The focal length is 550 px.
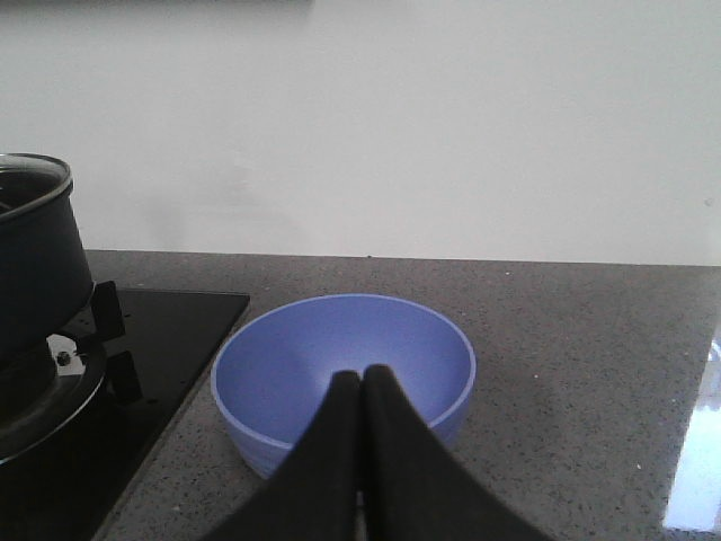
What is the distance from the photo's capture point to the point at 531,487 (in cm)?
32.0

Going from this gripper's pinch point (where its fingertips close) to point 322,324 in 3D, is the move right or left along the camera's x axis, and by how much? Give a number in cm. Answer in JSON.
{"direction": "left", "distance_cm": 3.0}

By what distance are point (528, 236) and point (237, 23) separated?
0.356 meters

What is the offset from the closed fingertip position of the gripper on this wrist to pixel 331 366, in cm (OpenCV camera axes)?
(-2.3, 4.2, 25.8)

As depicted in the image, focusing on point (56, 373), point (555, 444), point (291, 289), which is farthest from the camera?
point (291, 289)

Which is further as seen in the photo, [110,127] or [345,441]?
[110,127]

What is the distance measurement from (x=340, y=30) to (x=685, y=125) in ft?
1.069

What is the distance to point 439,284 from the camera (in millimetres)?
546

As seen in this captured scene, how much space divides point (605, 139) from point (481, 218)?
136 mm

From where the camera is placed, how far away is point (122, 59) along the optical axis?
1.827 feet

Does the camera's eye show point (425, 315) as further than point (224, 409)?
Yes

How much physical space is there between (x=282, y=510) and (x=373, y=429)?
24 millimetres

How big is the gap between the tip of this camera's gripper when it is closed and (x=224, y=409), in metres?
0.170

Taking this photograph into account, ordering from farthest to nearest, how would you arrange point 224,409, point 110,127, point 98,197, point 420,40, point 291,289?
point 98,197, point 110,127, point 291,289, point 420,40, point 224,409

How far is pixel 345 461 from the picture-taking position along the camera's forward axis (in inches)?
3.09

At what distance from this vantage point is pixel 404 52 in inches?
20.21

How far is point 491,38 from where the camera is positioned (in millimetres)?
498

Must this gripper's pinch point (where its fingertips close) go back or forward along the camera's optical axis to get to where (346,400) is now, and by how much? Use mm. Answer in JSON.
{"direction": "back", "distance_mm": 20}

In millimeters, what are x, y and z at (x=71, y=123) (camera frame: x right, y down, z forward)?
(-314, -145, 596)

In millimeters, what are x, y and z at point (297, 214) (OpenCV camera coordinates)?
(-73, -48, 604)

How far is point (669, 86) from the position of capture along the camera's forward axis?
49.2 cm

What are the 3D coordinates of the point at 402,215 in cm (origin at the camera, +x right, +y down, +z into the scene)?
(4.0, -4.6, 58.6)

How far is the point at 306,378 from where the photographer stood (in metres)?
0.371

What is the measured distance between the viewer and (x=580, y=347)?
0.445 metres

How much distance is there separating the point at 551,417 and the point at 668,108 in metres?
0.310

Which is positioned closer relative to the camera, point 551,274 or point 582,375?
point 582,375

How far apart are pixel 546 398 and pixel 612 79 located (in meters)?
0.294
